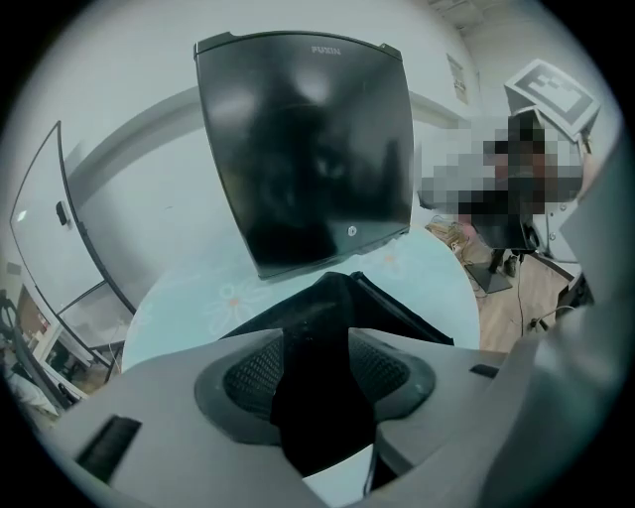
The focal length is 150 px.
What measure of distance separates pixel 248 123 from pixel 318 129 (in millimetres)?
105

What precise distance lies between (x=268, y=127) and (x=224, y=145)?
6.8cm

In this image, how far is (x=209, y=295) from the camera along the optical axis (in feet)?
1.026

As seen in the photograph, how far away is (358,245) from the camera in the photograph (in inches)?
12.54

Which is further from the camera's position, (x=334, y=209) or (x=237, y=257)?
(x=237, y=257)

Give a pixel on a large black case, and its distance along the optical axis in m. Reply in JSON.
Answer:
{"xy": [307, 149], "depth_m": 0.202}

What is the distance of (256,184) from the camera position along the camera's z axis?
0.206m

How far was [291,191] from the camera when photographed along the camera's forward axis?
8.94 inches

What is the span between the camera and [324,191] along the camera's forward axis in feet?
0.797

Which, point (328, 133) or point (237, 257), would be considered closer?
point (328, 133)

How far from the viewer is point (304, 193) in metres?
0.234

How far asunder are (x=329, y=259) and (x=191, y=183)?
26.46 inches

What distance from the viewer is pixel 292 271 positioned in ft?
0.979

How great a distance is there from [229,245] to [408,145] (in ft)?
2.140

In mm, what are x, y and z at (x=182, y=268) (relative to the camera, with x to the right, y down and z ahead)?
(-524, 55, 459)

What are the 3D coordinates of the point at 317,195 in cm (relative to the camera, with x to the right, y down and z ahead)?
(-0.1, -9.9, 24.2)

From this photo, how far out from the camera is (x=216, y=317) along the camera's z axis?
0.251 metres

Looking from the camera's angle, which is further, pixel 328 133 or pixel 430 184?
pixel 328 133
